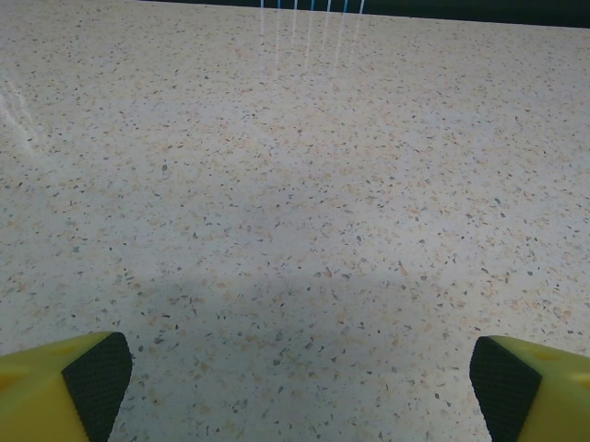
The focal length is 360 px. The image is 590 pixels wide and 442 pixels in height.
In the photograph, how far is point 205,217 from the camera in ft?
0.670

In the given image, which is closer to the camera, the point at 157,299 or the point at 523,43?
the point at 157,299

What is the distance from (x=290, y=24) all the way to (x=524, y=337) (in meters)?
0.340

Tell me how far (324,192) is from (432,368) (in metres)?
0.113

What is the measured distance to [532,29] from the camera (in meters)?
0.394

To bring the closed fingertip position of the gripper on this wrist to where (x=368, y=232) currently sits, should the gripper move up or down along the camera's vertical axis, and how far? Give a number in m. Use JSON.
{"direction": "up", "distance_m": 0.027}

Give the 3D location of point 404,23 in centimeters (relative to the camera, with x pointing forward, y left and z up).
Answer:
(38.2, -11.7, 21.2)

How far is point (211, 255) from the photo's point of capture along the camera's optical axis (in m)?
0.189

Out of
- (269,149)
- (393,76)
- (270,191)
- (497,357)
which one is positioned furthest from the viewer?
(393,76)

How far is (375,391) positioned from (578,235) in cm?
16.3

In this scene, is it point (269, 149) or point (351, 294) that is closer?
point (351, 294)

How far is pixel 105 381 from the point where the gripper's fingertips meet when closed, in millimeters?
47

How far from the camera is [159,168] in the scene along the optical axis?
0.742 feet

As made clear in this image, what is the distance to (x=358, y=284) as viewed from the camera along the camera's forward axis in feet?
0.604

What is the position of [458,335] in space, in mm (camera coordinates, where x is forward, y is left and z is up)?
(170, -78, -55)

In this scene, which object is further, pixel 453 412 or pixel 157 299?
pixel 157 299

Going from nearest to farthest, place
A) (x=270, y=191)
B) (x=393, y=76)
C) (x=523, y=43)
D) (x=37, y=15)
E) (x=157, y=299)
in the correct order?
(x=157, y=299), (x=270, y=191), (x=393, y=76), (x=37, y=15), (x=523, y=43)

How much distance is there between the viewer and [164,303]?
0.171 meters

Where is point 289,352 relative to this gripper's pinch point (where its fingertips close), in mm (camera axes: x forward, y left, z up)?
(67, 4, -25)

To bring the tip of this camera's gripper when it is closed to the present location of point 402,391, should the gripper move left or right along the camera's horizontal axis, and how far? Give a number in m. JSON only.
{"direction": "right", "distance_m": 0.045}

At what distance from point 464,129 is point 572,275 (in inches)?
5.05

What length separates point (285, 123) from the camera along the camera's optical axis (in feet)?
0.857

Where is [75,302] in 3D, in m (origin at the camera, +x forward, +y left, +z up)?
(0.168, 0.104, -0.039)

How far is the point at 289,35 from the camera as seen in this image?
0.349 m

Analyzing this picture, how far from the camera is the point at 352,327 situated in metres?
0.170

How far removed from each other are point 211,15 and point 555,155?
1.108 ft
